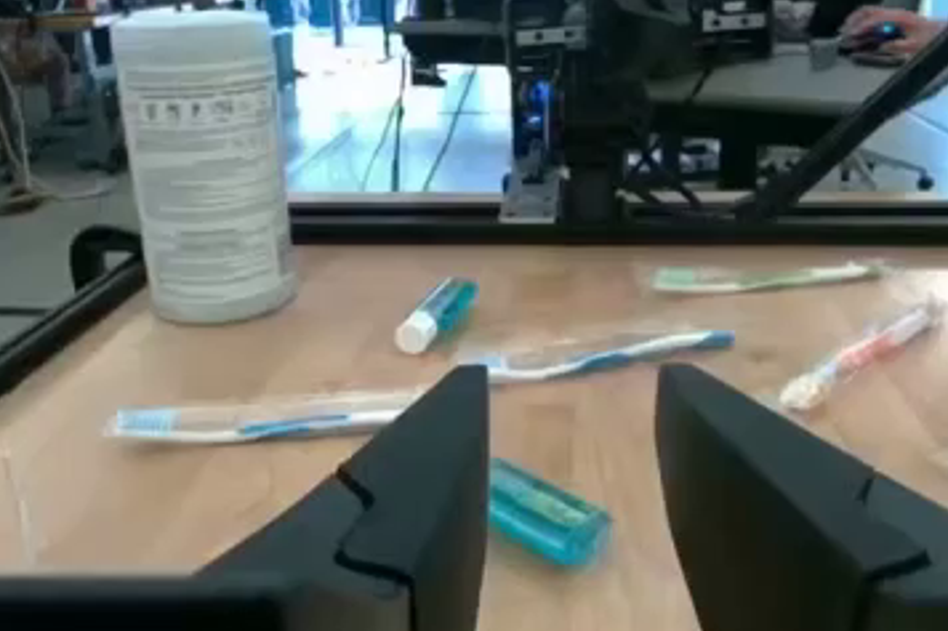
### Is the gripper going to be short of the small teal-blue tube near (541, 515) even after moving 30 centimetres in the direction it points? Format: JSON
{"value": false}

